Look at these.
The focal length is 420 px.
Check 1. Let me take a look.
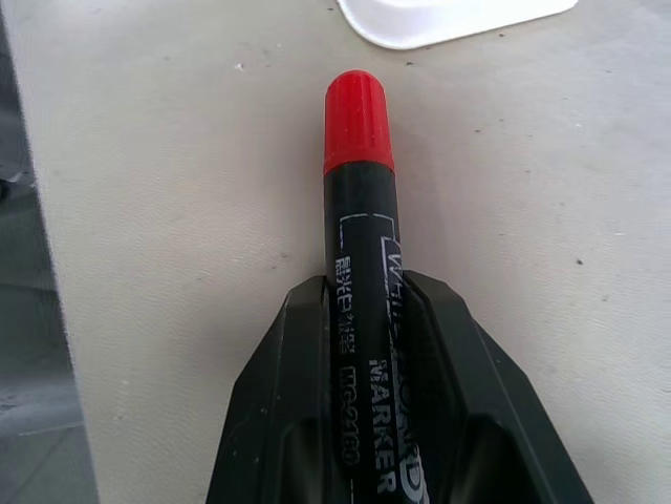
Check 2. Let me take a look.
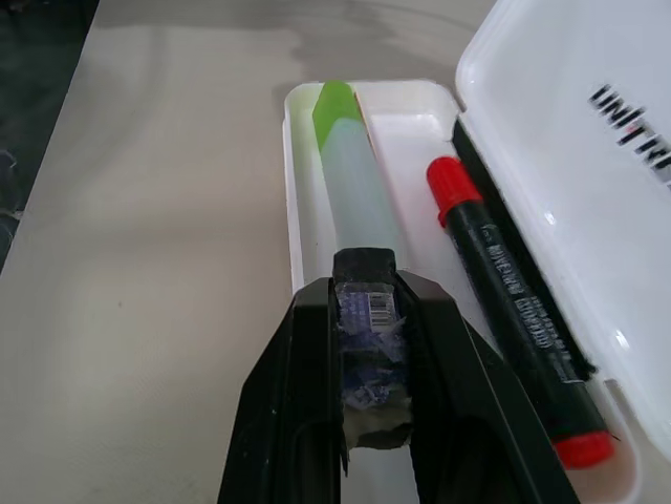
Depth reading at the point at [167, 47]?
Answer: The distance from the camera to the point at [167, 47] is 27.6 centimeters.
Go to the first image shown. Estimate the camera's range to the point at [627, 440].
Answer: Judging by eye, the point at [627, 440] is 9.3 centimeters from the camera.
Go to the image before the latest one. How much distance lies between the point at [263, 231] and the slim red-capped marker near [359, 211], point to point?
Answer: Taking depth into account, the point at [263, 231] and the slim red-capped marker near [359, 211] are 3.5 centimeters apart.
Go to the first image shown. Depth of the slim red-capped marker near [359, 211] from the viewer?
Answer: The z-distance from the camera to the slim red-capped marker near [359, 211] is 9.3 centimeters.
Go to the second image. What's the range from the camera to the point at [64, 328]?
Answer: The camera is separated from the point at [64, 328] by 15.1 centimeters.
